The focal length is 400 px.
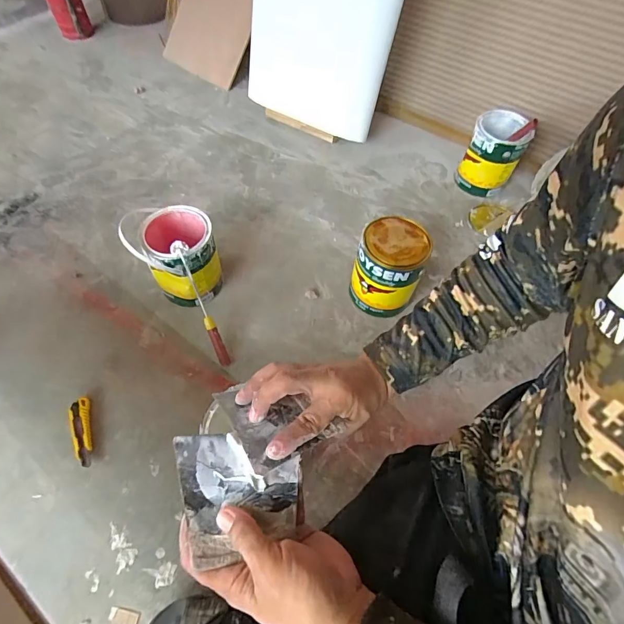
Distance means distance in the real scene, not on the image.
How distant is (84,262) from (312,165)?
2.491ft

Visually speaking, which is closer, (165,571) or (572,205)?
(572,205)

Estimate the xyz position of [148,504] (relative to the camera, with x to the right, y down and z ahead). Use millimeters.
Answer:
(-321, 377, 774)

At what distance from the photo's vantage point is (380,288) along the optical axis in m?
0.925

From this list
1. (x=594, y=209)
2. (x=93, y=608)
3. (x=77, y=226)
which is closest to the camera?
(x=594, y=209)

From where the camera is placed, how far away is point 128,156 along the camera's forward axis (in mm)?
1313

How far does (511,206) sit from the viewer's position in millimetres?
1230

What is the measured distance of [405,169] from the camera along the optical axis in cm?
134.1

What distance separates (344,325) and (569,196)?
2.493ft

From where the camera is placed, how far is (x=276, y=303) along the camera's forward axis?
1.039 metres

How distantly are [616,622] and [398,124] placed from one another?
151.8cm

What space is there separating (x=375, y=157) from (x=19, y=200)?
3.685 feet

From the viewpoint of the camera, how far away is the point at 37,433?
82.1 cm

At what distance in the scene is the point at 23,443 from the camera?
0.807 m

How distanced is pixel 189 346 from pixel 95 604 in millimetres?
504

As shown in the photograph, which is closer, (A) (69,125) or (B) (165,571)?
(B) (165,571)

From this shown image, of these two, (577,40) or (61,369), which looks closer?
(61,369)

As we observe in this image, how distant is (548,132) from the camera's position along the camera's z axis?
1196 millimetres

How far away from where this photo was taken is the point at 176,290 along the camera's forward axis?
950mm

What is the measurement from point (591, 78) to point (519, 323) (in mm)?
1324

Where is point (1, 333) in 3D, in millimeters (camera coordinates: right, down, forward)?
(-744, 52, 932)

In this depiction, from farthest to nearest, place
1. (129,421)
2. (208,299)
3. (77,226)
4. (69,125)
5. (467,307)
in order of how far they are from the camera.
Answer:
(69,125) → (77,226) → (208,299) → (129,421) → (467,307)

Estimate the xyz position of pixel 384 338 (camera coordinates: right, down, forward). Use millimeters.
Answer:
(81, 30, 450)
